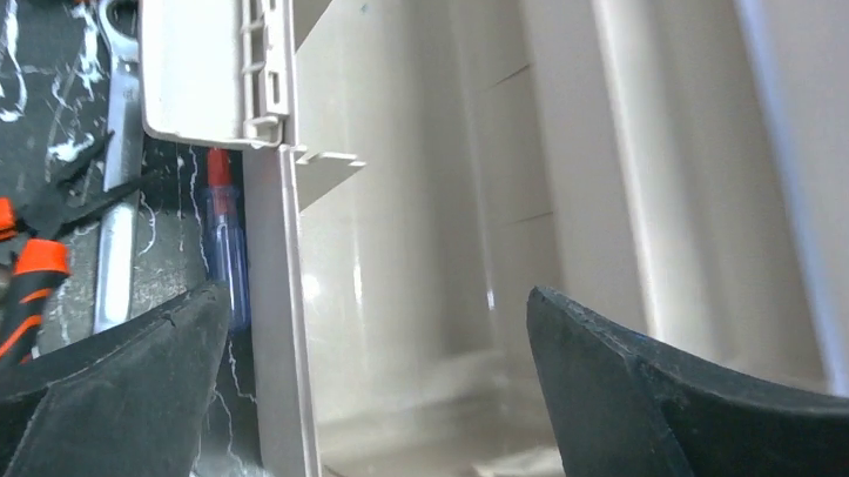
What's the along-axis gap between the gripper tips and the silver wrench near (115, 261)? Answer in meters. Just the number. 0.072
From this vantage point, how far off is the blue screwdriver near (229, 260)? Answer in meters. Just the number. 0.280
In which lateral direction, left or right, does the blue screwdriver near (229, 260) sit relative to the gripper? left
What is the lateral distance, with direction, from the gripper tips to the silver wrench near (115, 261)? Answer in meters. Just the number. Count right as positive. -0.134
